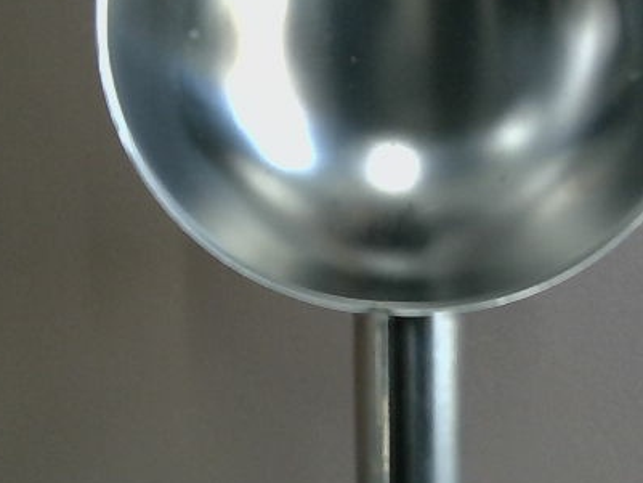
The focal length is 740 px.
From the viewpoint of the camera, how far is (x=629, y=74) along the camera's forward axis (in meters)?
0.139

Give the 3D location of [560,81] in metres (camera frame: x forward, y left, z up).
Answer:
(0.140, -0.045, 0.030)

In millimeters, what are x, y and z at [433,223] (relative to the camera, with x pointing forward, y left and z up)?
(133, -20, 3)

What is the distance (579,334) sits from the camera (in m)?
0.211

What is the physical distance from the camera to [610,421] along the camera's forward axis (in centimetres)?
21.3

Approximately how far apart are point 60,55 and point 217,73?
0.090 metres

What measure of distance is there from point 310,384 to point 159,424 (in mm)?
45

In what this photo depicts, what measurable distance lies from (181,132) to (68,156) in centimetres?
9.0

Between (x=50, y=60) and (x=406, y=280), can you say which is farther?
(x=50, y=60)

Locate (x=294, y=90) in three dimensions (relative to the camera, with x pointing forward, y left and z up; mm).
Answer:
(137, 5, 28)

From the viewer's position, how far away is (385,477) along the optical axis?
109mm

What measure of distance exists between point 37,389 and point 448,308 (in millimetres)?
142

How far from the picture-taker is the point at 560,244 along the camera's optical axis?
13.0cm

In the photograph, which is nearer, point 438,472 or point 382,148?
point 438,472

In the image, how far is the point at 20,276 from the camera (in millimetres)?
209

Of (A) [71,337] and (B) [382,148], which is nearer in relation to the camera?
(B) [382,148]

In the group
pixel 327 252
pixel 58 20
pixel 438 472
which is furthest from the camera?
pixel 58 20

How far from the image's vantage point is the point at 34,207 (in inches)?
8.18

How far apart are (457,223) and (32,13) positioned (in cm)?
13.7

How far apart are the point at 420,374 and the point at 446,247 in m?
0.029

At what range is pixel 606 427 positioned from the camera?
0.699ft

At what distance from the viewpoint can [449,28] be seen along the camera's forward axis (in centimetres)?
13.9

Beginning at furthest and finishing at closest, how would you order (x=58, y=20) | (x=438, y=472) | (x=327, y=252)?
(x=58, y=20) → (x=327, y=252) → (x=438, y=472)
